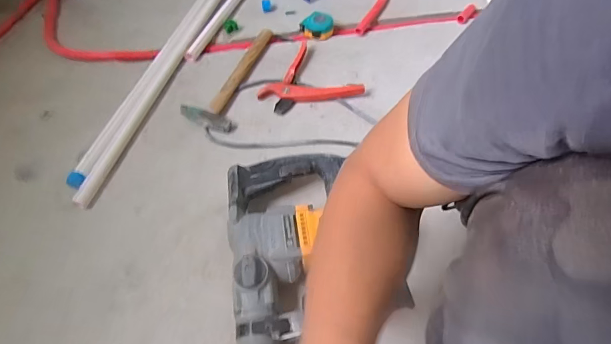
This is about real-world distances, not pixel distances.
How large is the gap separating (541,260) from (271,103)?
2.455 feet

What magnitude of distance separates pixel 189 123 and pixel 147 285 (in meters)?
0.339

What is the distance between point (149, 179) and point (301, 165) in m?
0.291

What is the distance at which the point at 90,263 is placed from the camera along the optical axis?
62.1cm

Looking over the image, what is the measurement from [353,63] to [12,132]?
0.712 metres

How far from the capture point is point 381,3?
1010 millimetres

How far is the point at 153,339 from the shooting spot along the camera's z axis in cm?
55.6

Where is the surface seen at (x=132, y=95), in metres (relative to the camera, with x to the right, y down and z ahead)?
(-0.364, -0.161, 0.841)

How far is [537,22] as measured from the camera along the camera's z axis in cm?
15.5

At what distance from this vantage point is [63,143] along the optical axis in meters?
0.790

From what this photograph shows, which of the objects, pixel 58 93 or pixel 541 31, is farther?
pixel 58 93

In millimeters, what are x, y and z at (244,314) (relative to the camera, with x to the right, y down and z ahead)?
(-78, 181, 508)

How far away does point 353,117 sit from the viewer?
2.610 feet

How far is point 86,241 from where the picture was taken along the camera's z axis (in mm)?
638

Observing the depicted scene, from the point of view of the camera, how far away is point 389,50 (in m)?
0.901

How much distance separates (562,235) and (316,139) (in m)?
0.640

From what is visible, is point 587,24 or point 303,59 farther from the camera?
point 303,59

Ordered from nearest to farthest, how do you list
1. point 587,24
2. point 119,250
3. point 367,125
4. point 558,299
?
point 558,299, point 587,24, point 119,250, point 367,125

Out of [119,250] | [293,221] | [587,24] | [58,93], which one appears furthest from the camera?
[58,93]

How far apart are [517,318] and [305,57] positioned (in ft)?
2.728

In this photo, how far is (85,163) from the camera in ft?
2.356

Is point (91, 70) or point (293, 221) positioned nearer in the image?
point (293, 221)

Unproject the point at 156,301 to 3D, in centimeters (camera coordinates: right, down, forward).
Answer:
(-22.0, 19.1, 59.0)
